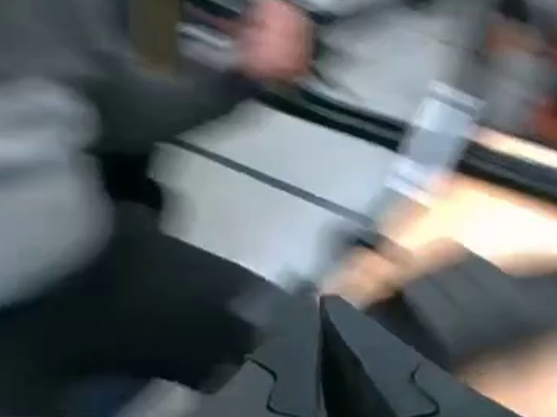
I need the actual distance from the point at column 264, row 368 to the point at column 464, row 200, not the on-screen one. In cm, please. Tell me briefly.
It's about 58.4 centimetres.
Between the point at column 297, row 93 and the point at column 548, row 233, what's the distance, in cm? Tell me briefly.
39.3 centimetres or so.
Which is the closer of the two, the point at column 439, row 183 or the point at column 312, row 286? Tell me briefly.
Going with the point at column 312, row 286.
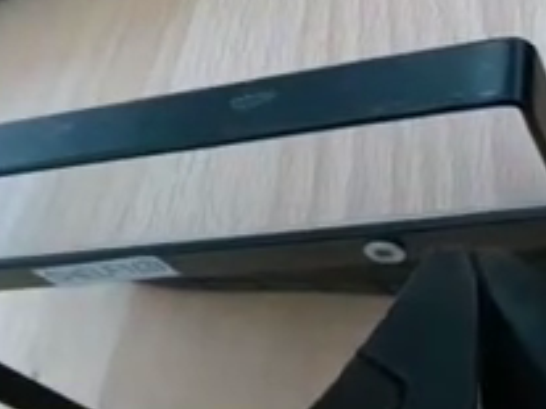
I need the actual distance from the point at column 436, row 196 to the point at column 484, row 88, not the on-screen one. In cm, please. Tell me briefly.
It's about 2.4 centimetres.
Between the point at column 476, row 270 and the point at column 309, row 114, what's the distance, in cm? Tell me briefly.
2.8 centimetres or so.
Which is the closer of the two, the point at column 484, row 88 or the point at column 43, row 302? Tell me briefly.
Going with the point at column 484, row 88.
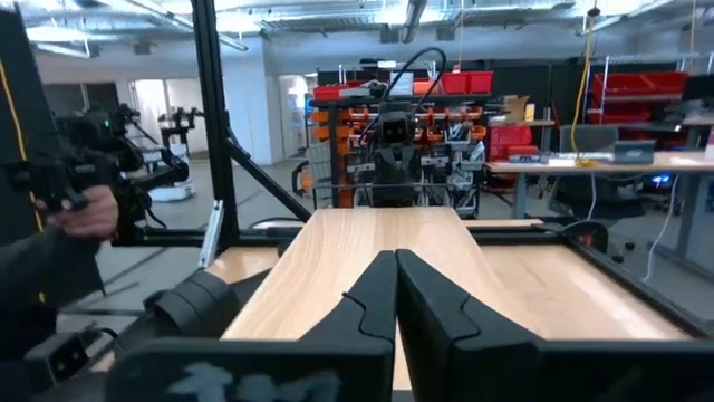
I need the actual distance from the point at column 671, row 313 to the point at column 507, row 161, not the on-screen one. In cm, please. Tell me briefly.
It's about 186.0 centimetres.
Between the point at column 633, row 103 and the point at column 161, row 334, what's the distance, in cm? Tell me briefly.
477.1 centimetres or so.
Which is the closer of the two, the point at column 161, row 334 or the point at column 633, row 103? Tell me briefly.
Going with the point at column 161, row 334.
